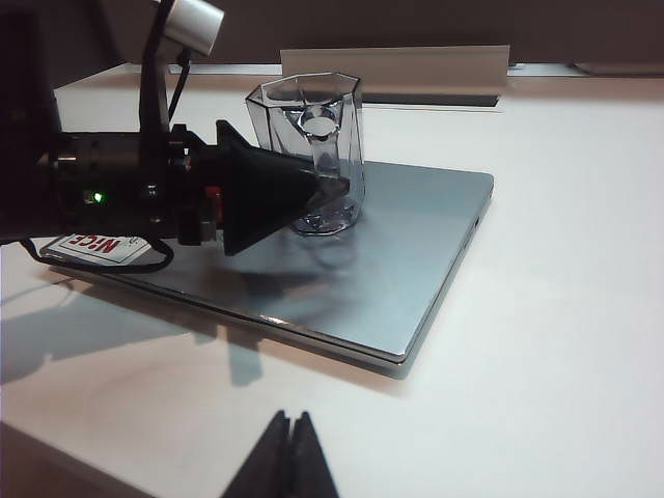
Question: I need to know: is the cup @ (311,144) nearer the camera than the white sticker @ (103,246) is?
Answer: Yes.

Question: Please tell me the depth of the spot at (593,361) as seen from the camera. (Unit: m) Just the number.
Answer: 0.263

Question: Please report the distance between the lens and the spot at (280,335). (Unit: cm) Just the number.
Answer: 29.6

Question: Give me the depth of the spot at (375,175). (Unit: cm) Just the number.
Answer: 43.8

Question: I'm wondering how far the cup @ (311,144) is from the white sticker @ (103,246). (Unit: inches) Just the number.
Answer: 8.1

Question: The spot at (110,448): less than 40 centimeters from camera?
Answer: Yes.

